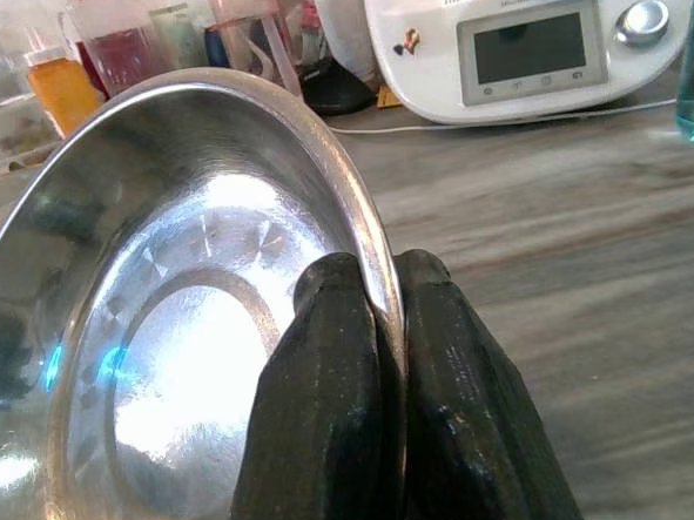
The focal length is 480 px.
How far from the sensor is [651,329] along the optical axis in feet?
0.67

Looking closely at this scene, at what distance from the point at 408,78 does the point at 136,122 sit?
345 millimetres

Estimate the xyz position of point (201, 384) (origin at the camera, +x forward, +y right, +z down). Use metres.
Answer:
(0.138, -0.042, 0.036)

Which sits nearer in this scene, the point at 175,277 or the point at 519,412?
the point at 519,412

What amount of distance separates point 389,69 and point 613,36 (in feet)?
0.62

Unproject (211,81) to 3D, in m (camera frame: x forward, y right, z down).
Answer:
(0.117, -0.033, -0.044)

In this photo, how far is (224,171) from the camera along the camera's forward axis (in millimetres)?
149

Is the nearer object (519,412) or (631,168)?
(519,412)

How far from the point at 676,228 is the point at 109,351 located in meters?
0.29

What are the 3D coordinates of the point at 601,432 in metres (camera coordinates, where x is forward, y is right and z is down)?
(0.171, 0.092, 0.062)

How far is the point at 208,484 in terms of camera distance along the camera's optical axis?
0.13m

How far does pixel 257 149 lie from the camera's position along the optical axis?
13.1 cm

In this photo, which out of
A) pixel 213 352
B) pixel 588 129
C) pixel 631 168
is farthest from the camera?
pixel 588 129

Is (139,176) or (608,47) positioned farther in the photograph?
(608,47)

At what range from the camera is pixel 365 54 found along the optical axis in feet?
1.96

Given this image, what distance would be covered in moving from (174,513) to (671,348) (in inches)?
7.58

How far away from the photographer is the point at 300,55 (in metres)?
0.57

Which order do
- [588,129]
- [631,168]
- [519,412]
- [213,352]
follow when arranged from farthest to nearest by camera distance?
[588,129]
[631,168]
[213,352]
[519,412]

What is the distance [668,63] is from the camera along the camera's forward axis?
373 mm

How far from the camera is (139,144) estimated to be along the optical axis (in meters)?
0.15

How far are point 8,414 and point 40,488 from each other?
2.7 centimetres

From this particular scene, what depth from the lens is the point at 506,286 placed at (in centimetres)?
25.2

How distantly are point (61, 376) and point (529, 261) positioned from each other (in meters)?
0.23
